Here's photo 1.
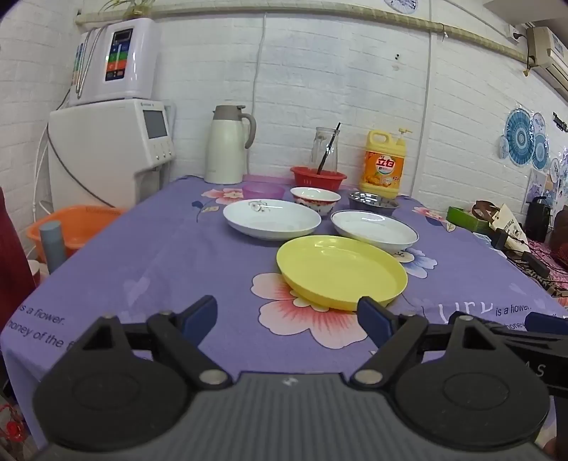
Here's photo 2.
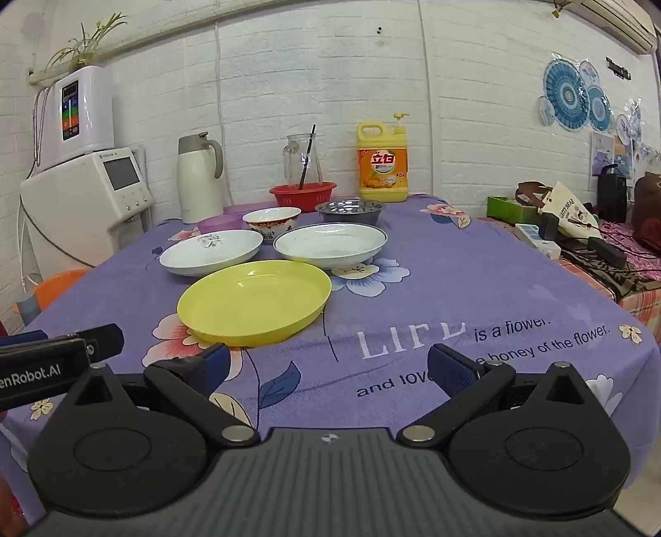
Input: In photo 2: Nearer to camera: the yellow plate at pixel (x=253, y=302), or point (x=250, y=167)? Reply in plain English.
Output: It's the yellow plate at pixel (x=253, y=302).
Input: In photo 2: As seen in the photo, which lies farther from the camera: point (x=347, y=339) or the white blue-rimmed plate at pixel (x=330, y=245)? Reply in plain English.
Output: The more distant is the white blue-rimmed plate at pixel (x=330, y=245).
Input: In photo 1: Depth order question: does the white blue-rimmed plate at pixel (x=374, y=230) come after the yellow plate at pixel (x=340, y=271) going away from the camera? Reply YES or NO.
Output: YES
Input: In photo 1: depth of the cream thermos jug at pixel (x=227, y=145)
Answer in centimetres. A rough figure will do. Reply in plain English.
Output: I'd say 77 centimetres.
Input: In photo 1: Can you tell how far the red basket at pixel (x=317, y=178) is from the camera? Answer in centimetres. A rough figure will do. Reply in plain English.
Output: Looks like 78 centimetres.
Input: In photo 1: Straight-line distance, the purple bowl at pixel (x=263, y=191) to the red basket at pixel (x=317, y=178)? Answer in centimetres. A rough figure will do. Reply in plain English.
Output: Approximately 25 centimetres.
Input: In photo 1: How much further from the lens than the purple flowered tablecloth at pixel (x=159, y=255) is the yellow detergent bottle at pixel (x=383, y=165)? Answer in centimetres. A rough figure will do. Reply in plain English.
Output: Close to 51 centimetres.
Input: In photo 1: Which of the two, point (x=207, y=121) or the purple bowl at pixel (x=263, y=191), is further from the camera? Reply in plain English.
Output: It would be point (x=207, y=121).
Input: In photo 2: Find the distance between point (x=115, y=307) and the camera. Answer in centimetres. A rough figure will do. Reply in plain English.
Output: 36 centimetres from the camera.
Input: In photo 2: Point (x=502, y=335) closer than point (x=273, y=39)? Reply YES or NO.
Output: YES
